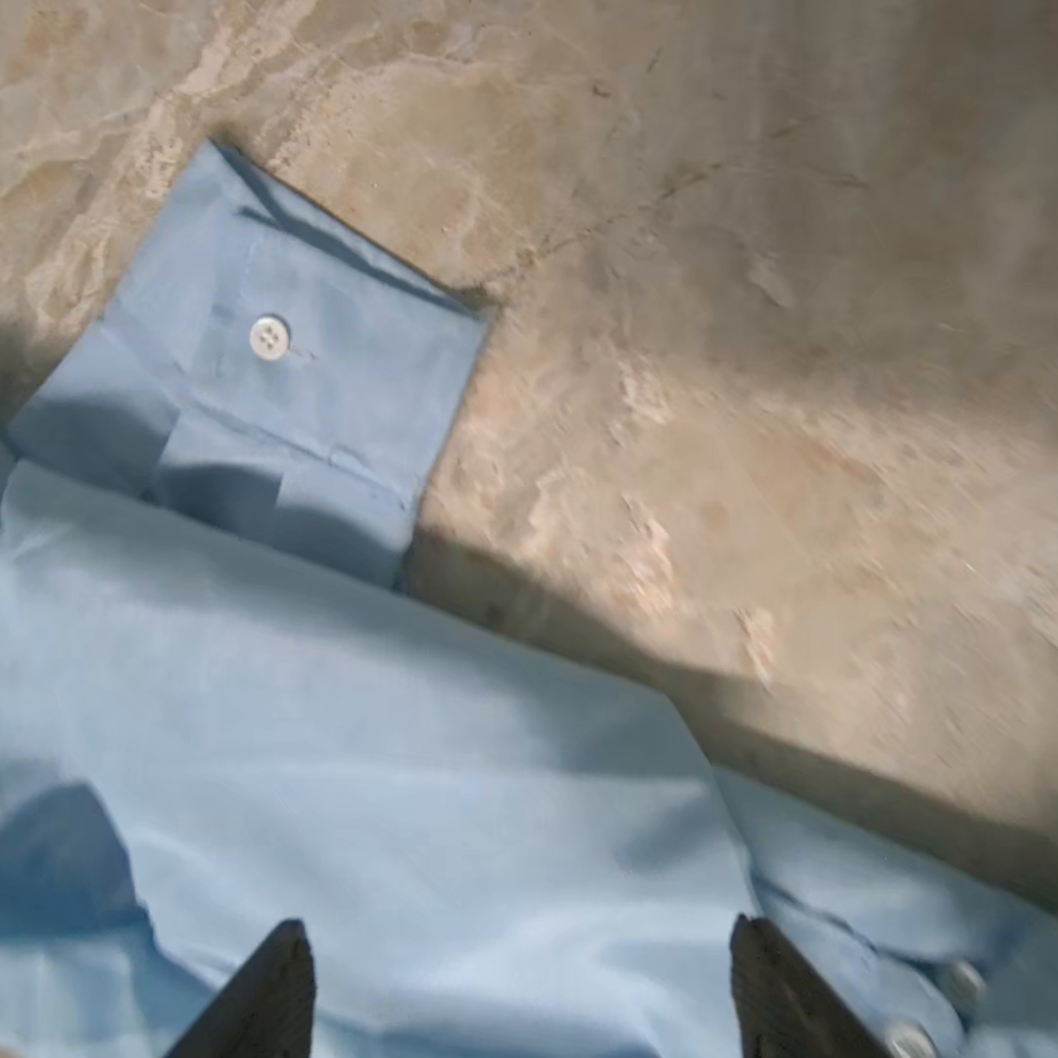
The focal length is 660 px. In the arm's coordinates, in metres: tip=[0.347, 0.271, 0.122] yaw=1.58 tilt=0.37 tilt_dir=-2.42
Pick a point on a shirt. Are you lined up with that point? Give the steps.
Shirt: at (265, 733)
Where the gripper would land: (593, 712)
Gap right in the picture ≈ -0.090 m
Gap up in the picture ≈ -0.008 m
Picture right, in the arm's axes = (cos(yaw), sin(yaw)) = (cos(1.58), sin(1.58)) = (-0.009, 1.000)
Picture up, in the arm's axes = (-sin(yaw), cos(yaw)) = (-1.000, -0.009)
Move = gap right * picture right + gap up * picture up = -0.090 * (-0.009, 1.000) + (-0.008) * (-1.000, -0.009) = (0.009, -0.090) m
New position = tip + move = (0.347, 0.271) + (0.009, -0.090) = (0.356, 0.181) m
Length of the move = sqrt(0.009^2 + (-0.090)^2) = 0.090 m
Lined up (within 0.02 m)? 0.090 >= 0.02, so no
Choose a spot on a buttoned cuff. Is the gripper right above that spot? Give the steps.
Buttoned cuff: at (285, 346)
Where the gripper would land: (593, 712)
Gap right in the picture ≈ -0.096 m
Gap up in the picture ≈ 0.094 m
Picture right, in the arm's axes = (cos(yaw), sin(yaw)) = (cos(1.58), sin(1.58)) = (-0.009, 1.000)
Picture up, in the arm's axes = (-sin(yaw), cos(yaw)) = (-1.000, -0.009)
Move = gap right * picture right + gap up * picture up = -0.096 * (-0.009, 1.000) + 0.094 * (-1.000, -0.009) = (-0.093, -0.097) m
New position = tip + move = (0.347, 0.271) + (-0.093, -0.097) = (0.254, 0.174) m
Length of the move = sqrt((-0.093)^2 + (-0.097)^2) = 0.134 m
Lined up (within 0.02 m)? 0.134 >= 0.02, so no
